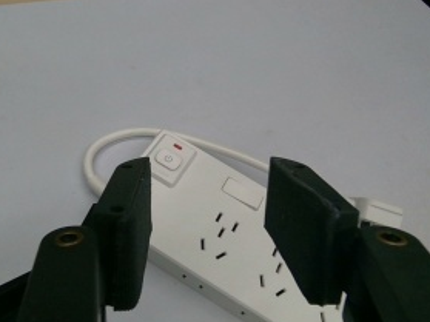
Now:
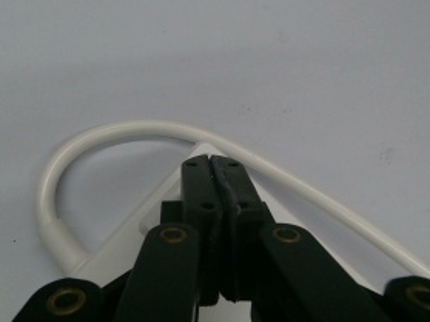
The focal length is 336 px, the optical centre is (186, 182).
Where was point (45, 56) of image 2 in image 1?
[73, 105]
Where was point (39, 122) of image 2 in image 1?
[75, 136]
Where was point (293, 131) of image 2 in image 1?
[213, 126]
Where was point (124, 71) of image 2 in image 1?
[115, 107]
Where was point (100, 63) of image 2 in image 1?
[103, 105]
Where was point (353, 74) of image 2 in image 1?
[242, 94]
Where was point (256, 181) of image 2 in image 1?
[196, 151]
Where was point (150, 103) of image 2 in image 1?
[132, 121]
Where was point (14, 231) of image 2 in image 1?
[72, 188]
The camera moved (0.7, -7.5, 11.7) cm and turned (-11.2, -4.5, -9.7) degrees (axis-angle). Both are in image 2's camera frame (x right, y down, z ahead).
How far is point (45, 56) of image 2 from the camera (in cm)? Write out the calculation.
Same point in image 1: (73, 105)
Lens distortion: small
Without the rotation = (73, 105) rotated by (11.2, 4.5, 9.7) degrees = (116, 17)
Disparity in x = 116 − 45 = 71 px
Pixels from centre = 116 − 186 = -70 px
Depth = (focal length × move right − pixels from centre × move ahead) / disparity = (336 × 0.7 − (-70) × 11.7) / 71 = (235.2 − (-819)) / 71 = 1054.2 / 71 = 14.8 cm
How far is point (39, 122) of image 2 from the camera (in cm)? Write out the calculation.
Same point in image 1: (75, 136)
Lens distortion: small
Without the rotation = (75, 136) rotated by (11.2, 4.5, 9.7) degrees = (114, 52)
Disparity in x = 114 − 39 = 75 px
Pixels from centre = 114 − 186 = -72 px
Depth = (focal length × move right − pixels from centre × move ahead) / disparity = (336 × 0.7 − (-72) × 11.7) / 75 = (235.2 − (-842.4)) / 75 = 1077.6 / 75 = 14.4 cm
